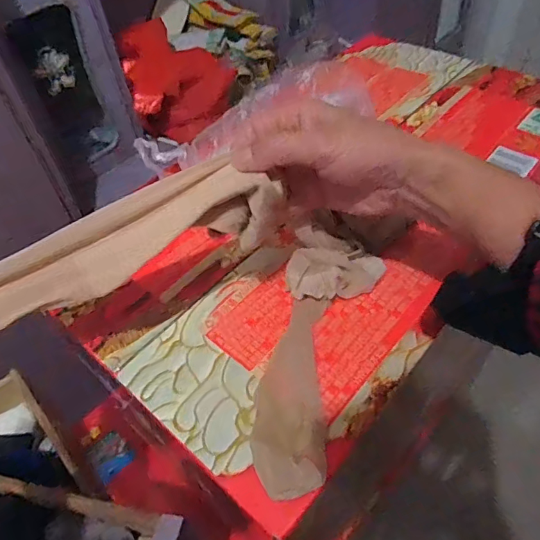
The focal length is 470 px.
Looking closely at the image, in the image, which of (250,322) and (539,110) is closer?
(250,322)

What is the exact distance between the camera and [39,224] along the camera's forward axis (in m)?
0.92

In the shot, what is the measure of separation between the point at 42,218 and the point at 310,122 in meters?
0.78

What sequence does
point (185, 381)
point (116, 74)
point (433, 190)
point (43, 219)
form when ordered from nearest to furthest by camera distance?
point (433, 190)
point (185, 381)
point (43, 219)
point (116, 74)

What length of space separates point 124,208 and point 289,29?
54.23 inches

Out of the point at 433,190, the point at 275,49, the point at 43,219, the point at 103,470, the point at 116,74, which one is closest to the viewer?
the point at 433,190

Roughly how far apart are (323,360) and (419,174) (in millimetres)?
153

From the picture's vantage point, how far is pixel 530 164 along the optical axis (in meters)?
0.49

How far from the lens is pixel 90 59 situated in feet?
3.41

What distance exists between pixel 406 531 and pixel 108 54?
1.33 meters

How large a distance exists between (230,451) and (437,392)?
102.3 centimetres

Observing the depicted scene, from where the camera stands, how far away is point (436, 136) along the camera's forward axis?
0.54m

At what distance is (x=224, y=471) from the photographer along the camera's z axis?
12.09 inches

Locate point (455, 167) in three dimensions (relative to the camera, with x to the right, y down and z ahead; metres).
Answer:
(0.114, -0.063, 0.287)

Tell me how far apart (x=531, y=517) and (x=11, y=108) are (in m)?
1.40

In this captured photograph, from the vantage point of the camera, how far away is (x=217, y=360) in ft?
1.19

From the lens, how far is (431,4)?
77.11 inches

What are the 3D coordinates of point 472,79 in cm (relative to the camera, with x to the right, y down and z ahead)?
(26.4, -24.9, 61.0)

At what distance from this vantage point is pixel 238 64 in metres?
1.39

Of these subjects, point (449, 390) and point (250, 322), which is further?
point (449, 390)

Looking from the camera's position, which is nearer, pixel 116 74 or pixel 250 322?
pixel 250 322

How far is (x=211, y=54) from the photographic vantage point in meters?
1.28

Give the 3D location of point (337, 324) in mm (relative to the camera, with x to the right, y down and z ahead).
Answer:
(55, 44, 378)
